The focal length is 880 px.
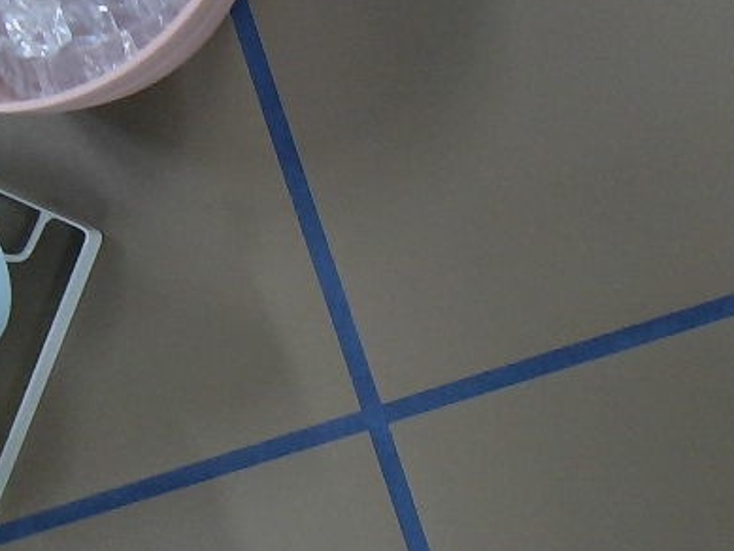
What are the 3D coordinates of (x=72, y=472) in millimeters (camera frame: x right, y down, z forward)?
(-143, 96, 427)

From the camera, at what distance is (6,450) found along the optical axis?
428 millimetres

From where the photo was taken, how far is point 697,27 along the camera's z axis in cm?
39.0

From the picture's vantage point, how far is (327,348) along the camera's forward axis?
16.17 inches

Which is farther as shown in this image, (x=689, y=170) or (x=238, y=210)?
(x=238, y=210)

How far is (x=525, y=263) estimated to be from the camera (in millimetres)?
398

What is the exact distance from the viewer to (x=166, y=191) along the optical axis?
423mm

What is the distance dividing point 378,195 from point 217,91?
3.56 inches

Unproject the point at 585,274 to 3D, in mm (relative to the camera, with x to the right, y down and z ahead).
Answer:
(99, 0, 394)

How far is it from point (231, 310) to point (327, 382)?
0.057 metres

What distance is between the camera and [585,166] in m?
0.395

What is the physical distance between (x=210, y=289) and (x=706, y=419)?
23.6 cm

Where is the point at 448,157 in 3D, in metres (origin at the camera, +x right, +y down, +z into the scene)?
(0.037, -0.054, 0.404)

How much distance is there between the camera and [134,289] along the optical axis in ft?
1.392

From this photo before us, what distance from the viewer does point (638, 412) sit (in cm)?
39.0

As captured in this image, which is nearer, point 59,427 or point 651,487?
point 651,487

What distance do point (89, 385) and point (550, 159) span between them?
243mm

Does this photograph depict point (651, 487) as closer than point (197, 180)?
Yes

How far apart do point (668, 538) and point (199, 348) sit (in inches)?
9.23

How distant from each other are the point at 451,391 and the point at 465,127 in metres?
0.121

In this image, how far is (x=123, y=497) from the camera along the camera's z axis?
42.4 cm
